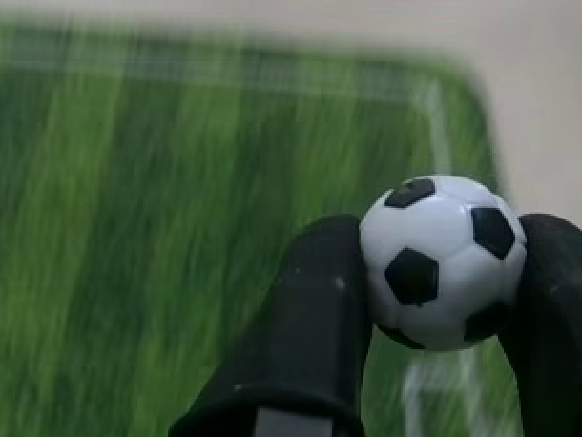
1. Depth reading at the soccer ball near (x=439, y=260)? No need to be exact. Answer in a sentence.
The z-distance from the camera to the soccer ball near (x=439, y=260) is 8 cm.
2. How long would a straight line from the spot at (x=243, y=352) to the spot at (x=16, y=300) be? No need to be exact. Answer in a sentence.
The Euclidean distance from the spot at (x=243, y=352) to the spot at (x=16, y=300) measures 7 cm.
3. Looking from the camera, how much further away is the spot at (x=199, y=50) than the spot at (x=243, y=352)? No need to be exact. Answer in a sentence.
The difference in camera distance, the spot at (x=199, y=50) minus the spot at (x=243, y=352), is 10 cm.
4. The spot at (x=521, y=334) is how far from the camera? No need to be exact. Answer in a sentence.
The distance between the lens and the spot at (x=521, y=334) is 8 cm.
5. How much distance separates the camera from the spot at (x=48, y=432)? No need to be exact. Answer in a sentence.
The distance between the camera and the spot at (x=48, y=432) comes out to 12 cm.
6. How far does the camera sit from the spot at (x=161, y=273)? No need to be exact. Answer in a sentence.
From the viewpoint of this photo, the spot at (x=161, y=273) is 14 cm away.
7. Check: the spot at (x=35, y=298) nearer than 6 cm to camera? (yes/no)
No.
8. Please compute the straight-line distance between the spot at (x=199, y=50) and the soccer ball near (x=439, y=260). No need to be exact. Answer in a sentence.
A string stretched from the spot at (x=199, y=50) to the soccer ball near (x=439, y=260) would measure 10 cm.
